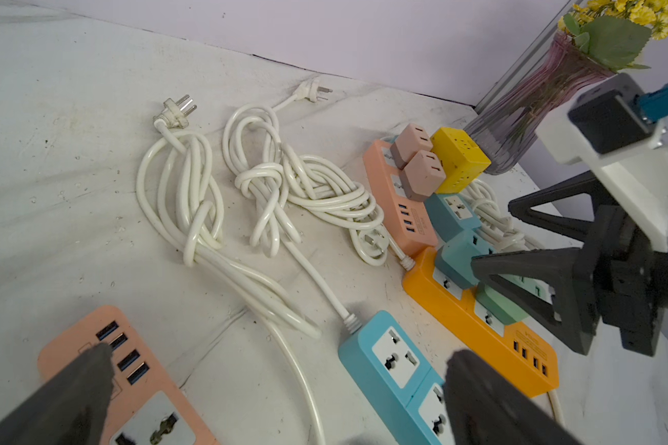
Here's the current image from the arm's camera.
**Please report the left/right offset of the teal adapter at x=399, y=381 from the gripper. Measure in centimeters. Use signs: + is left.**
-9.0

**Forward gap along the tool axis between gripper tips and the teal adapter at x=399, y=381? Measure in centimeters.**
10.9

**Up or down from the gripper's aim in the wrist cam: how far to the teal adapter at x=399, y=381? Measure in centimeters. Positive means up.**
-16.9

